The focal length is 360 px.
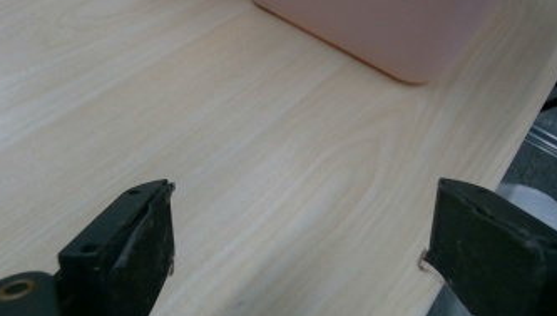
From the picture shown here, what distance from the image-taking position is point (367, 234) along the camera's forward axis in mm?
162

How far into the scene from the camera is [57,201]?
155mm

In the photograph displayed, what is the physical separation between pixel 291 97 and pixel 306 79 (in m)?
0.019

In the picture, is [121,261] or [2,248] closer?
[121,261]

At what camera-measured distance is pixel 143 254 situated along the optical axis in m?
0.078

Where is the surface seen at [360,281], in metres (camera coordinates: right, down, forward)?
(0.034, 0.051, 0.148)

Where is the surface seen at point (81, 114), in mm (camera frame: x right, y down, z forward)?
(-101, -22, 186)

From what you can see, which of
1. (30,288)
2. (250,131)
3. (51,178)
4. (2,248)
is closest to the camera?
(30,288)

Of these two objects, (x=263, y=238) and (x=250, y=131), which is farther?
(x=250, y=131)

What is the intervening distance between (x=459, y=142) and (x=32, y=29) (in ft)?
0.854

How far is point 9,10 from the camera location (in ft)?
0.752

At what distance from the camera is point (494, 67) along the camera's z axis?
24.8 centimetres

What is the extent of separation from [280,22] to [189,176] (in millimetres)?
137

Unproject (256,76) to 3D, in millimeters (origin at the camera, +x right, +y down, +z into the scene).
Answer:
(-13, -48, 217)

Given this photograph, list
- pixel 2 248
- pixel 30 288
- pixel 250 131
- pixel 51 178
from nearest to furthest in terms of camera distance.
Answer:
pixel 30 288 → pixel 2 248 → pixel 51 178 → pixel 250 131

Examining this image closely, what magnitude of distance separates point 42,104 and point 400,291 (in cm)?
19.5

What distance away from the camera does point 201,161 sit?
176 millimetres

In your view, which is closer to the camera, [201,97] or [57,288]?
[57,288]

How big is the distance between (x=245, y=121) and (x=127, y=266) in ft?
0.430

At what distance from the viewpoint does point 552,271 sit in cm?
6.5

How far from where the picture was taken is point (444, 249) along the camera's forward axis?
0.304ft

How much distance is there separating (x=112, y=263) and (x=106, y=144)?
0.407 ft

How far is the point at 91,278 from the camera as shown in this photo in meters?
0.063
